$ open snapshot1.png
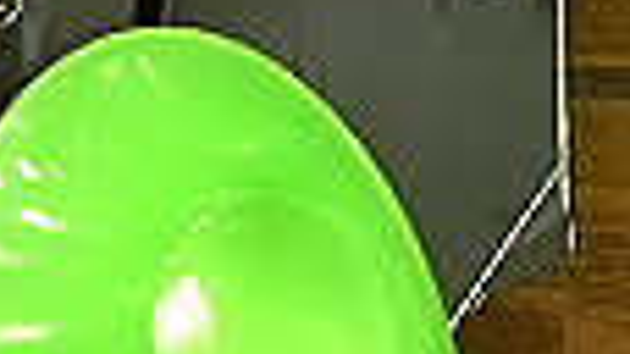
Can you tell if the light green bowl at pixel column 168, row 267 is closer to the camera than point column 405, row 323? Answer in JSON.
{"result": false}
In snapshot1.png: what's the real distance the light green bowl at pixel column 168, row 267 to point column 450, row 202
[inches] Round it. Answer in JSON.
{"result_in": 10}
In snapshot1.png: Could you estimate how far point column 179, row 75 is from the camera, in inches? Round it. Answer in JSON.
{"result_in": 6}
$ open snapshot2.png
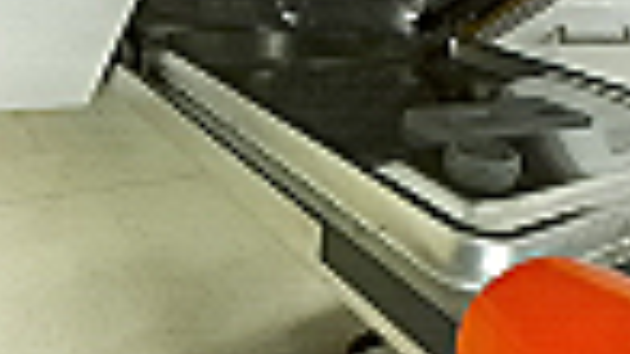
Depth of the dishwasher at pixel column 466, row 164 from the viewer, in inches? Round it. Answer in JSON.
{"result_in": 15}
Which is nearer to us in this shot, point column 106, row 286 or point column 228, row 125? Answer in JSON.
{"result": "point column 228, row 125"}
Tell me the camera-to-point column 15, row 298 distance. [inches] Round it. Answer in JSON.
{"result_in": 33}
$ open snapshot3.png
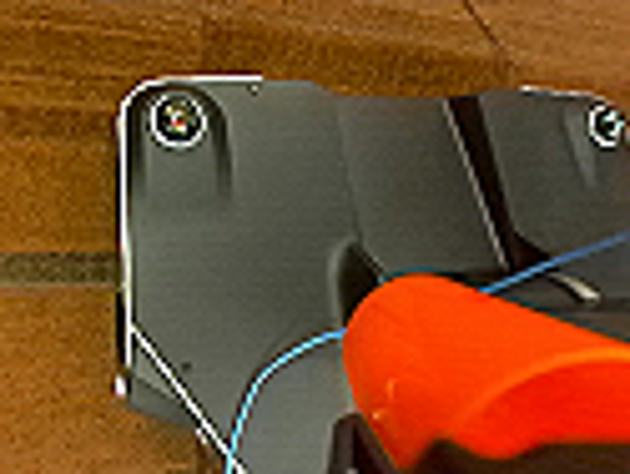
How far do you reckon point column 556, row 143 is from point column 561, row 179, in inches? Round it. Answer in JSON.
{"result_in": 2}
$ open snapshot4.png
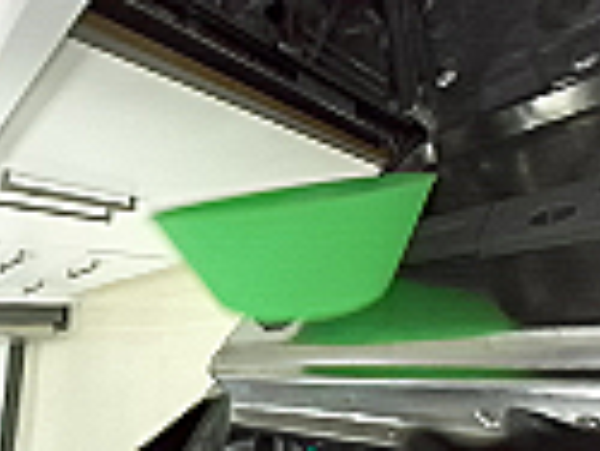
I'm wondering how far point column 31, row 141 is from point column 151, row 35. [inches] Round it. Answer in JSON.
{"result_in": 11}
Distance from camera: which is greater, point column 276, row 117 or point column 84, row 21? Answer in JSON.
{"result": "point column 276, row 117"}
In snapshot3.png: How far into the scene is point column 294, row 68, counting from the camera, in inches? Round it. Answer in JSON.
{"result_in": 32}
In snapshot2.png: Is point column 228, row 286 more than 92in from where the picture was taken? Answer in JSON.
{"result": false}
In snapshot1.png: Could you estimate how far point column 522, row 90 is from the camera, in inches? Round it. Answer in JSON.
{"result_in": 15}
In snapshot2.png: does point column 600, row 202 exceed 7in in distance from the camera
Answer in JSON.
{"result": true}
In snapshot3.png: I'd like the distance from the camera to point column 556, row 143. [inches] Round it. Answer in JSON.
{"result_in": 24}
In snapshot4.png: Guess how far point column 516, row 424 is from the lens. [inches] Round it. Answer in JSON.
{"result_in": 4}
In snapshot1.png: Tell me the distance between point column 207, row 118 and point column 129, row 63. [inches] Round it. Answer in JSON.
{"result_in": 1}
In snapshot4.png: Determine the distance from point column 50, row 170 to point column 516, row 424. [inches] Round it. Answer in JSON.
{"result_in": 29}
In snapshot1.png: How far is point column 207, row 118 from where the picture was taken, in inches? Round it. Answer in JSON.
{"result_in": 7}
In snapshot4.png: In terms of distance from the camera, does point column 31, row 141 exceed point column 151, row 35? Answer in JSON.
{"result": true}
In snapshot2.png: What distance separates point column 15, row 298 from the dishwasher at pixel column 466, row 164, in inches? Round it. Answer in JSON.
{"result_in": 28}
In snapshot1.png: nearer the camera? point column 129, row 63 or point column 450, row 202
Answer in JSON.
{"result": "point column 129, row 63"}
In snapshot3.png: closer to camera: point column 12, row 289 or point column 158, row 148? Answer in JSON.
{"result": "point column 158, row 148"}
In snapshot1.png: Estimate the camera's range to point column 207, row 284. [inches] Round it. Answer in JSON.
{"result_in": 7}
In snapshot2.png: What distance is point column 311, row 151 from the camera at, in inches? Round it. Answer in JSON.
{"result_in": 17}
